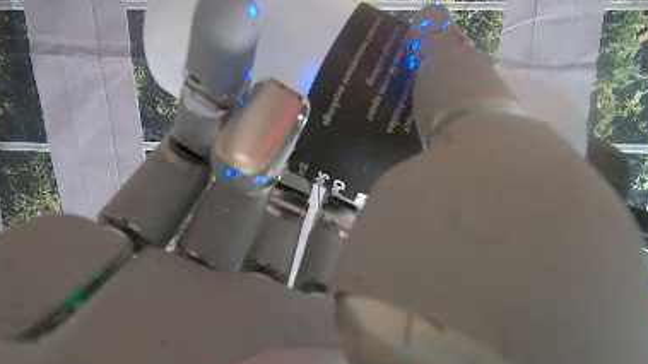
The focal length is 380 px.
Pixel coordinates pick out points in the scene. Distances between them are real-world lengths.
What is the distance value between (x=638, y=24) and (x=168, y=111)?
0.719m

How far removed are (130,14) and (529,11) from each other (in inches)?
23.07

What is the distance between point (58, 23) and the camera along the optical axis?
0.565 meters

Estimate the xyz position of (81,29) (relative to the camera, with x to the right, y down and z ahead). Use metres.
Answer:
(-0.364, -0.211, 0.567)

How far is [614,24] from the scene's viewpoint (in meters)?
0.573

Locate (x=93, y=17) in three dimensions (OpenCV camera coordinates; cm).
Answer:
(-34.3, -22.5, 56.2)

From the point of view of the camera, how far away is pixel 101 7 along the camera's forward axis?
55.8 centimetres

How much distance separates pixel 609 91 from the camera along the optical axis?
596 millimetres

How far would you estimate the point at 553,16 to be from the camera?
56.9 cm

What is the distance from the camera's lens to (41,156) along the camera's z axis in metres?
0.621

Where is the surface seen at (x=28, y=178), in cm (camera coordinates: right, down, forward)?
(-49.6, -0.5, 63.2)

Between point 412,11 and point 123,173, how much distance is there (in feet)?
1.689

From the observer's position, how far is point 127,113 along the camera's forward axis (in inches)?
23.69

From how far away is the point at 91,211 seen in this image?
2.126 feet

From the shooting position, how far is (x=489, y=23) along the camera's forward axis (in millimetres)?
570
